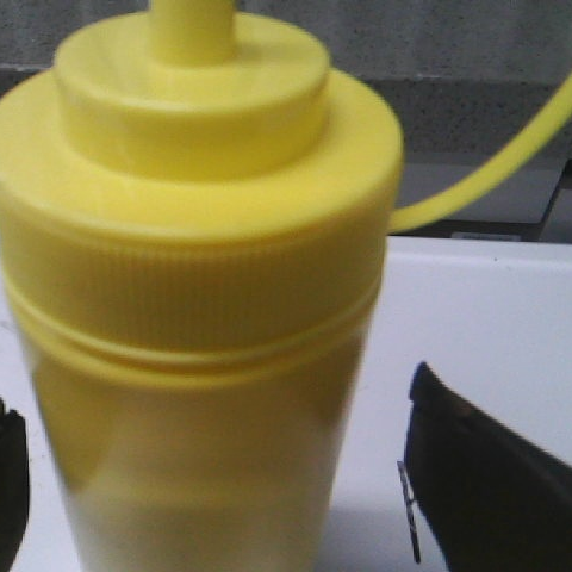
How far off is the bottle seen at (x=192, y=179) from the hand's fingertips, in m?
roughly 0.06 m
